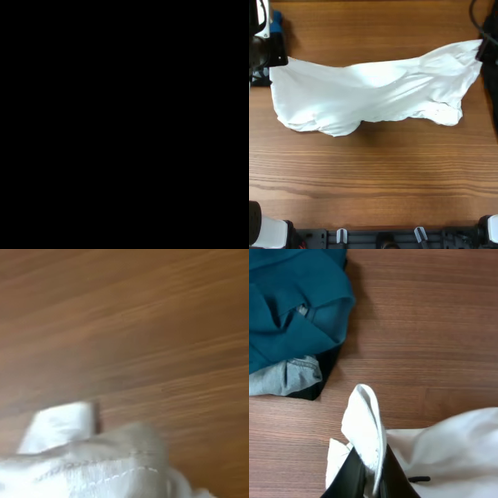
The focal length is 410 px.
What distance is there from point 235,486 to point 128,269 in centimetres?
19.6

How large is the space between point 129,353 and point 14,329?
12.5 cm

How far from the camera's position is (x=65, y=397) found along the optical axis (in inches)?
14.00

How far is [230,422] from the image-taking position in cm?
28.9

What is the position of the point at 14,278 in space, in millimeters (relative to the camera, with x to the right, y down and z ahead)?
(-106, -93, 404)

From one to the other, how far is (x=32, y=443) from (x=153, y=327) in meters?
0.14

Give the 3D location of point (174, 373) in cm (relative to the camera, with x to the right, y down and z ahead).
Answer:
(4.0, 0.0, 31.4)

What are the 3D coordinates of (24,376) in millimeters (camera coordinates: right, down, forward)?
(-90, 2, 379)

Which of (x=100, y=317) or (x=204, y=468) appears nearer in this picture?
(x=204, y=468)

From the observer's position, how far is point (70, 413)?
34.5cm

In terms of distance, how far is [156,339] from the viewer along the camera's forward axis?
32.5cm

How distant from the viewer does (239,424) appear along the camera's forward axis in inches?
11.25

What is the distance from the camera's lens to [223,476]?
0.937 feet

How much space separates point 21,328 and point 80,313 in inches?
2.53

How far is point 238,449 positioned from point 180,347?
8.9cm

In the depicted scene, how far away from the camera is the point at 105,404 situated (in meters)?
0.34

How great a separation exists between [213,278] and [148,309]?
2.30 inches

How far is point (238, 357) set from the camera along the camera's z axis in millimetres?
293

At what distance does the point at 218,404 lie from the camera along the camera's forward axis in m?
0.29
